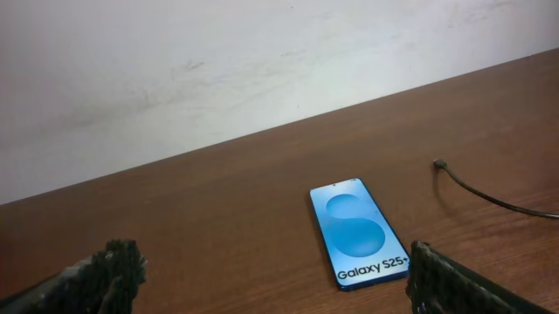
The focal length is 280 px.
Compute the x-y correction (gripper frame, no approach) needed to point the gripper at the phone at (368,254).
It's 0.090 m to the right and 0.142 m down.

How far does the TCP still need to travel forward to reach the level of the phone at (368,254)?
Close to 0.144 m.

